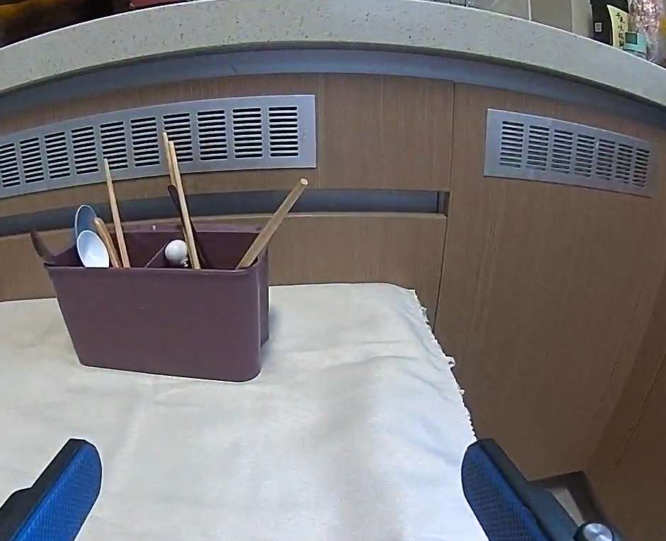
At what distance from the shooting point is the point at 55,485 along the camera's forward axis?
7.5 cm

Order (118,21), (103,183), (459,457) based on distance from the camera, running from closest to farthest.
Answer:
(459,457)
(118,21)
(103,183)

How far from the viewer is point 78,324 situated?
1.069ft

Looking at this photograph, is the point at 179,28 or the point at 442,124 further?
the point at 442,124

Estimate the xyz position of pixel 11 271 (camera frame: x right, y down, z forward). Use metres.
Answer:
(-0.422, -0.010, 0.459)

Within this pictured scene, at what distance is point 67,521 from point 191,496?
0.18 meters

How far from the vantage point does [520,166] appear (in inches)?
18.63

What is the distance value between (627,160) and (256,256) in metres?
0.51

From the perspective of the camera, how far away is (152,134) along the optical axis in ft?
1.39

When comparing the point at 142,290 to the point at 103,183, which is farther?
the point at 103,183

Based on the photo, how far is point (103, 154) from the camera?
1.387ft

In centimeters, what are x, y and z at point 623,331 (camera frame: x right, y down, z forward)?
(47.7, 8.4, 58.5)

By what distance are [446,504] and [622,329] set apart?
539mm

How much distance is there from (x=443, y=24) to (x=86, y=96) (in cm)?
38.5

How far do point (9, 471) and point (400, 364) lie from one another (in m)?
0.32

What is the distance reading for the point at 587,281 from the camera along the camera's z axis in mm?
542

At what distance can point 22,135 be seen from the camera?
0.40 meters

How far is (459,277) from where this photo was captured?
522 millimetres

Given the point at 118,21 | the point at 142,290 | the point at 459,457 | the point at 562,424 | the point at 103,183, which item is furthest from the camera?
the point at 562,424

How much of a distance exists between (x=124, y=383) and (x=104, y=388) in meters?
0.02

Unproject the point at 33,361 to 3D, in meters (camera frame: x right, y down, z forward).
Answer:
(-0.295, 0.085, 0.347)

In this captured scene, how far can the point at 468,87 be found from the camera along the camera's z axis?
0.43 metres

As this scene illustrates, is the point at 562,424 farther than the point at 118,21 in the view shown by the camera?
Yes
